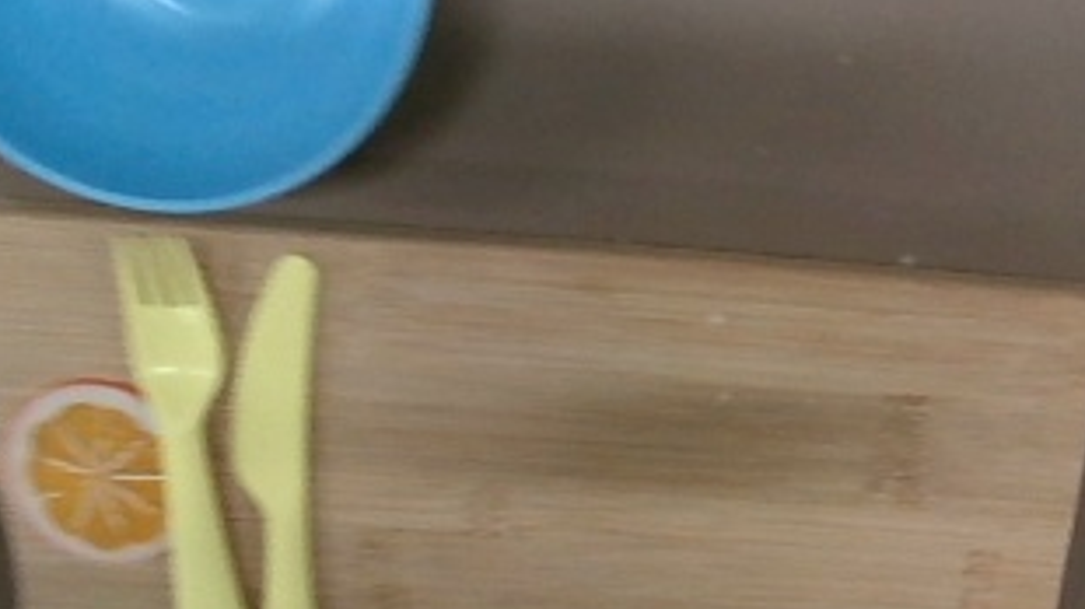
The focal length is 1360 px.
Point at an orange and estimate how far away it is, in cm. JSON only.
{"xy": [85, 470], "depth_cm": 40.2}
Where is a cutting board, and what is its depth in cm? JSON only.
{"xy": [691, 533], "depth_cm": 41.6}
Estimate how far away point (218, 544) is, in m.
0.408
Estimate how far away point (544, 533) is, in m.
0.416
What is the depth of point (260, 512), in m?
0.409
